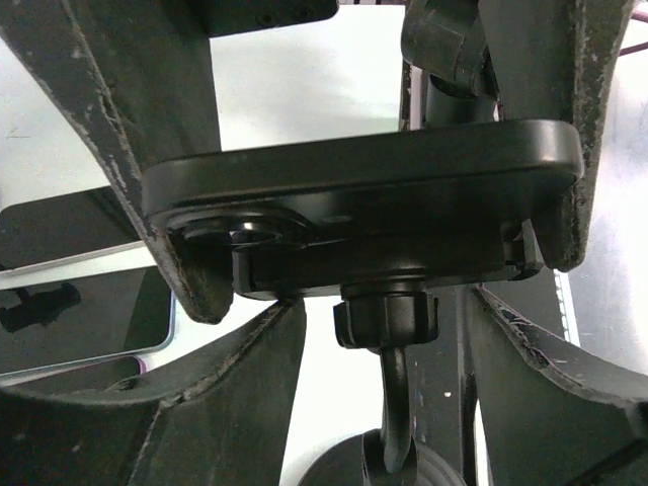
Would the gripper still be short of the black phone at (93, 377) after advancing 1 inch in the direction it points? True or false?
True

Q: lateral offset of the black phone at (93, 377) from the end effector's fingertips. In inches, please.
left by 8.1

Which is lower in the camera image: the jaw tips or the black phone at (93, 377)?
The black phone at (93, 377)

